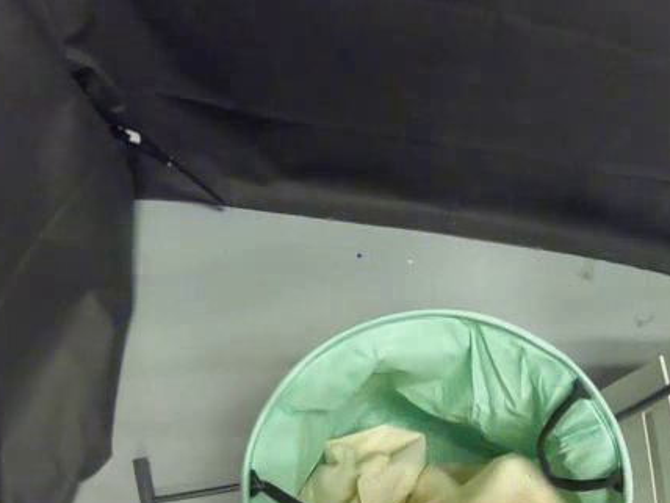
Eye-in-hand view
**Can you tell how far pixel (277, 121) is from the camera?**
Its depth is about 0.876 metres.

**In this image, is pixel (274, 370) over 2 metres away from the camera?**
no

**What's the spatial distance between pixel (504, 257) and pixel (277, 121)?**
My estimate is 0.659 metres.

**Which is nearer to the camera, would you say: pixel (409, 104) or pixel (504, 257)?**
Closer: pixel (409, 104)

**Pixel (578, 201) closer than pixel (229, 326)?**
yes

**Determine the distance from pixel (578, 201) to pixel (409, 104).**
Roughly 0.387 metres in a straight line.

